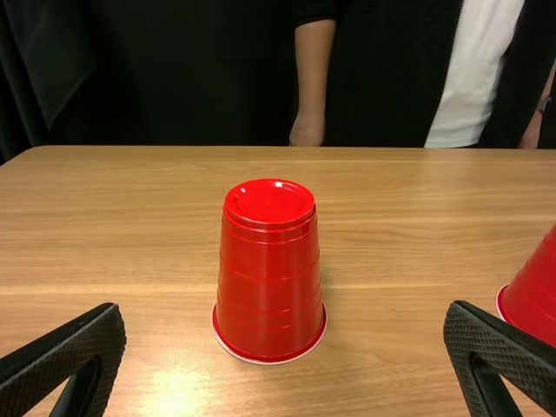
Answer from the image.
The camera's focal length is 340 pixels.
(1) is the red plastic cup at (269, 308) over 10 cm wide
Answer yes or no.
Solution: no
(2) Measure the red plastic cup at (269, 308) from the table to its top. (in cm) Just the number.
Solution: 11.3
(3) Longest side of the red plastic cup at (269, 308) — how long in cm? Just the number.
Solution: 13.4
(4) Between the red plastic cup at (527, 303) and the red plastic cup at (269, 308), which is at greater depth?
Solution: red plastic cup at (527, 303)
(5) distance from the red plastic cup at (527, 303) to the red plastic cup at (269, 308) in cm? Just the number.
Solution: 20.8
